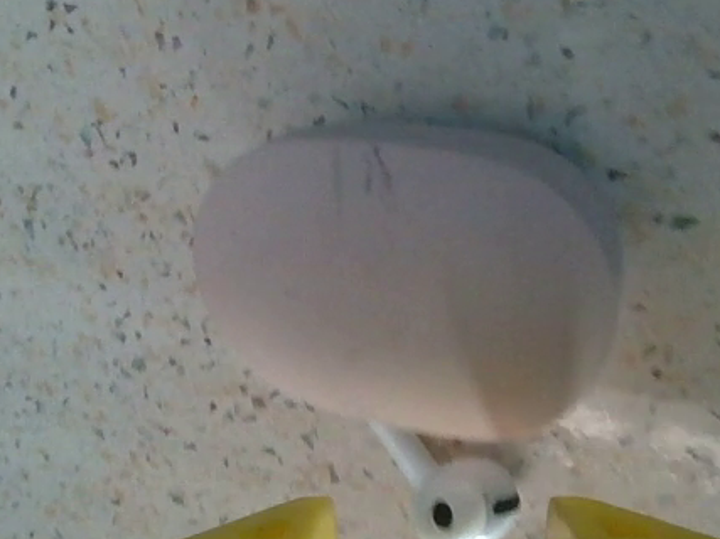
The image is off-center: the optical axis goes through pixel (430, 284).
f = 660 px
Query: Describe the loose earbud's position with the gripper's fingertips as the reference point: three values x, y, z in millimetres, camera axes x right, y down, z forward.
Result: (4, 4, 19)
